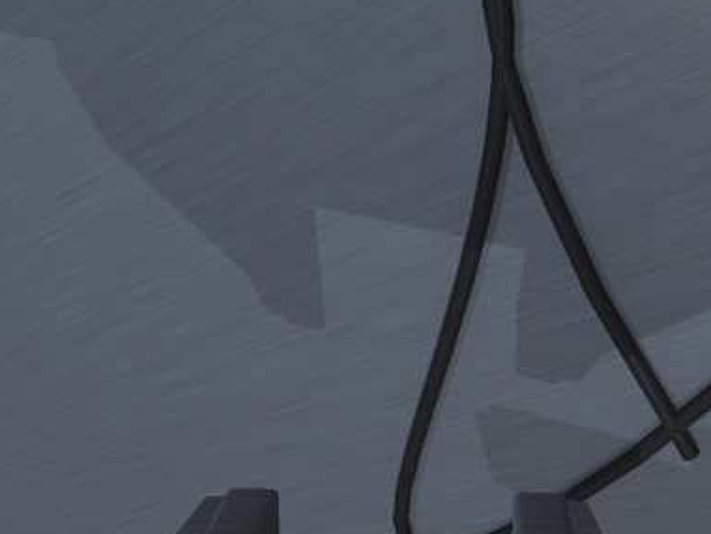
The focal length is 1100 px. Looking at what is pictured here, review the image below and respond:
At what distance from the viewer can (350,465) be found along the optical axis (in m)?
0.23

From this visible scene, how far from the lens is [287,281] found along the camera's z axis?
0.21 meters

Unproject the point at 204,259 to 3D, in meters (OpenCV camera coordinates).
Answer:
(-0.028, -0.002, 0.213)

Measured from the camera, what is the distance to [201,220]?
207 millimetres

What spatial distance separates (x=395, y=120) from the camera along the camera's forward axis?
17.7 cm

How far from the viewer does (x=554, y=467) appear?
0.21 meters

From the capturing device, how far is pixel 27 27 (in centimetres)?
19.8

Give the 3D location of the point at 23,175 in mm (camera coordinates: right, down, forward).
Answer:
(-64, -18, 220)

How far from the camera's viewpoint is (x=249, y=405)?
23.3cm

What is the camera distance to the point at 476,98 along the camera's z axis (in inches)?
6.62

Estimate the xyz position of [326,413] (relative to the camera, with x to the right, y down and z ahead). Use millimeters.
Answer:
(-6, 29, 224)

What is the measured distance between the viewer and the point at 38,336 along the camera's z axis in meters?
0.25
